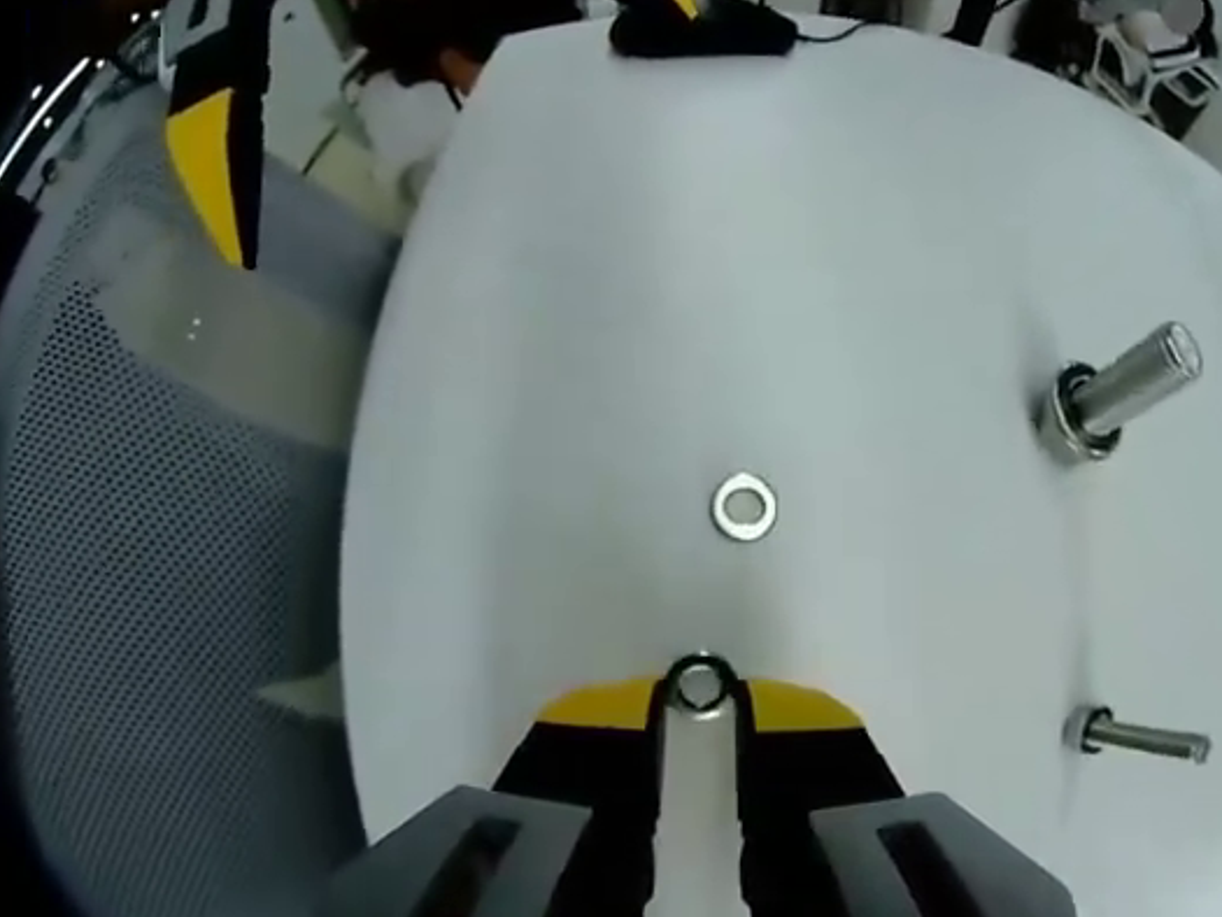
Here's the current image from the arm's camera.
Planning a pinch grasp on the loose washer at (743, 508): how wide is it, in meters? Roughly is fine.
Somewhere near 0.02 m.
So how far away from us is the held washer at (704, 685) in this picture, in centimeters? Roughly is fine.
Somewhere near 13 cm.
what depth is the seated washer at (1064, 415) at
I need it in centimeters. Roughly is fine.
13 cm or so.
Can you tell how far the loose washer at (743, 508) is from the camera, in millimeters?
Estimated at 141 mm.
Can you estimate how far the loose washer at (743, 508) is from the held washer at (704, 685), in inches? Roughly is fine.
Somewhere around 2 in.
